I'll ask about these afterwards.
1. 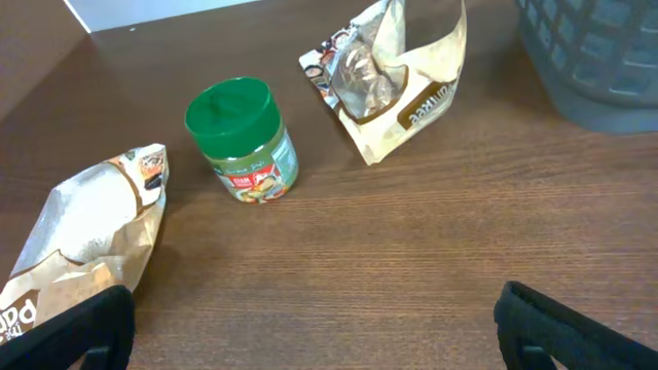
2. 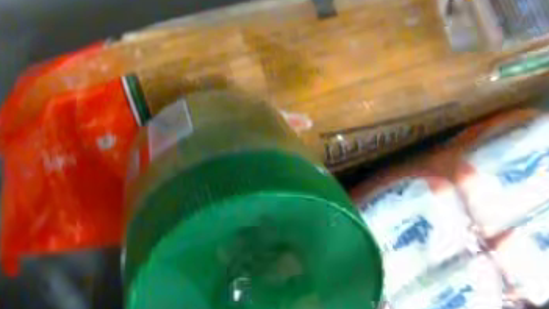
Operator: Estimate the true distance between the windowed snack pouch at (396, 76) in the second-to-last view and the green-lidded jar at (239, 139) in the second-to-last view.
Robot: 0.153 m
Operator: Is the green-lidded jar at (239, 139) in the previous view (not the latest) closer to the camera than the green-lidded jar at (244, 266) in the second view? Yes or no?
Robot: No
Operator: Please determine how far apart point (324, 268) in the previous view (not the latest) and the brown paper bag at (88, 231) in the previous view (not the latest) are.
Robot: 0.193 m
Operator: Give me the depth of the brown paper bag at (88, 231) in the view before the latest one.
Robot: 0.266 m
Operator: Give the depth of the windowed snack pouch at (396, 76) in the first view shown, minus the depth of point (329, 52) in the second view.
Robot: 0.110 m
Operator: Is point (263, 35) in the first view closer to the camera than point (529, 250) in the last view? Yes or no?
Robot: No
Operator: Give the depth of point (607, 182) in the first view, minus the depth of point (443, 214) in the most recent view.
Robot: 0.063 m
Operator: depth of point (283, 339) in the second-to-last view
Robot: 0.215 m
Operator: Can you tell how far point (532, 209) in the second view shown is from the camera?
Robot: 0.178 m
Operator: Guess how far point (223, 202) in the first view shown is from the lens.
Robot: 0.297 m
